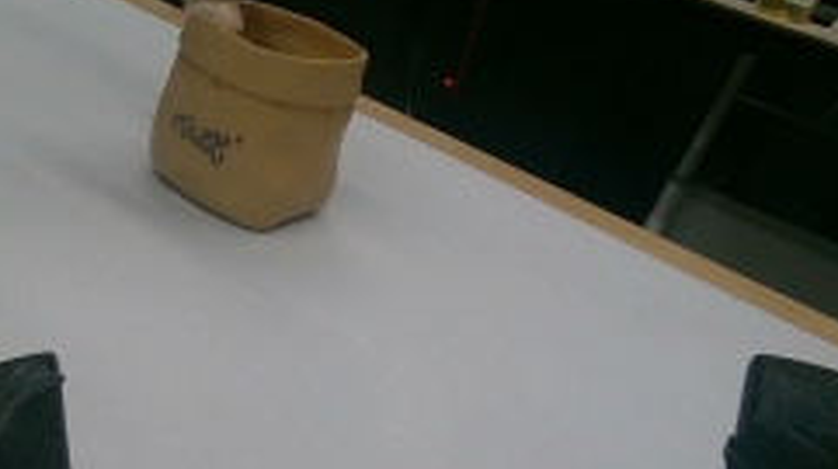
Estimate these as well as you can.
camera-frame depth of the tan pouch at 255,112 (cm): 30.0
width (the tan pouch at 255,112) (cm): 7.5
